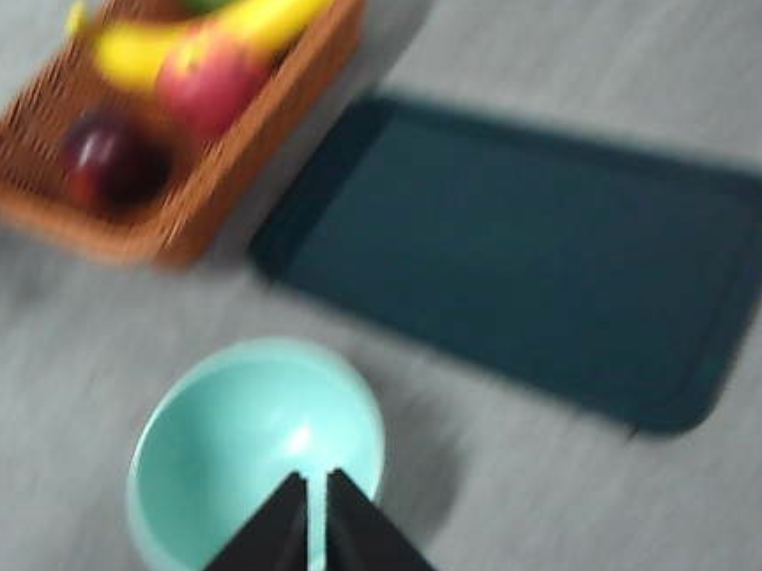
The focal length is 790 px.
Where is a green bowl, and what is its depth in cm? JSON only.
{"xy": [269, 409], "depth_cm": 40.9}
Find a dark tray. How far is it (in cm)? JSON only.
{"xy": [591, 271], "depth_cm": 41.4}
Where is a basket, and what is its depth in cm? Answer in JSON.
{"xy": [9, 175], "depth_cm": 54.5}
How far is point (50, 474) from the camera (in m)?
0.452
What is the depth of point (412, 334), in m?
0.426
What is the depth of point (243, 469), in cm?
41.4
